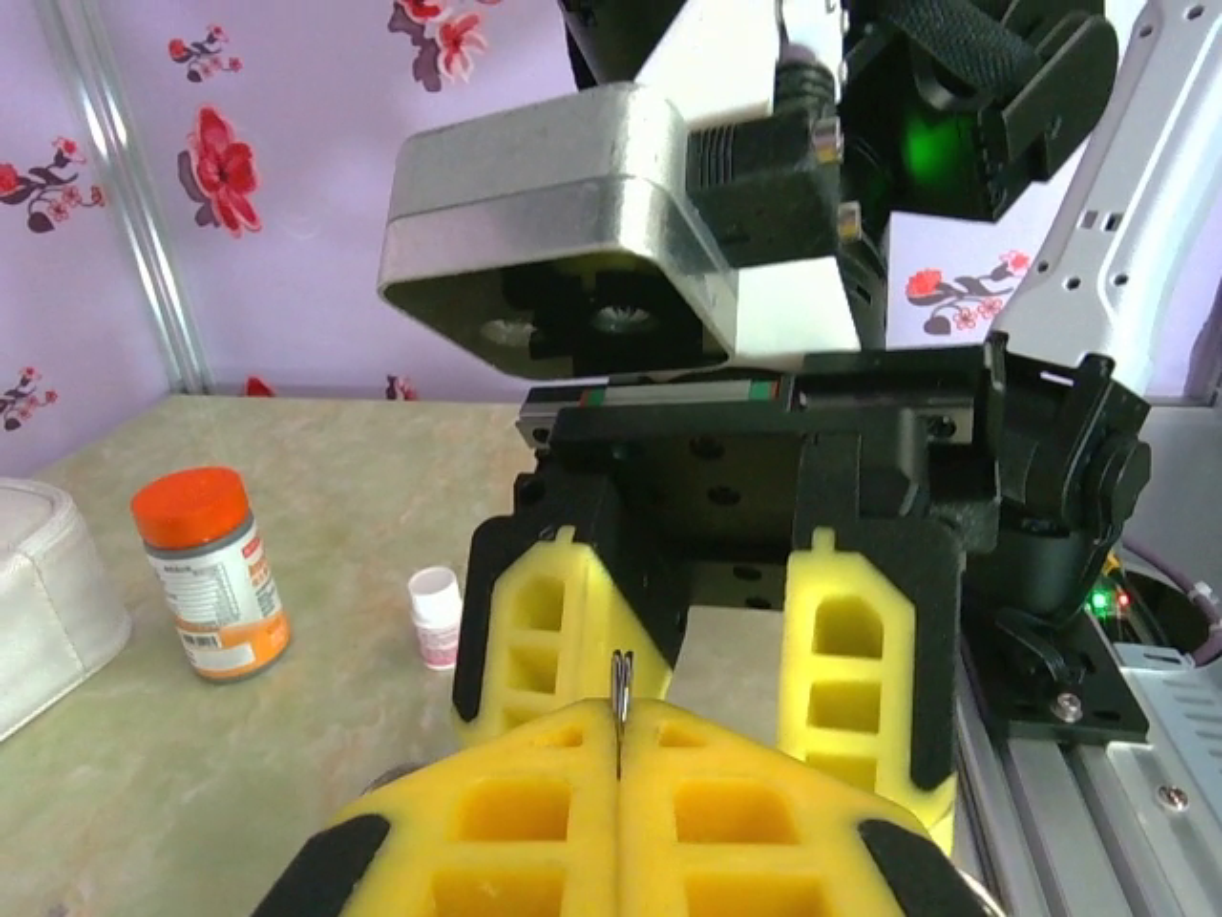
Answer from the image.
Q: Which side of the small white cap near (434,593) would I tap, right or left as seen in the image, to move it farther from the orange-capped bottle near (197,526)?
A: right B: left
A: B: left
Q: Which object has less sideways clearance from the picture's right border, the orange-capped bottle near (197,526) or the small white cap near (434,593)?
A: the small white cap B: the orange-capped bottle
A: A: the small white cap
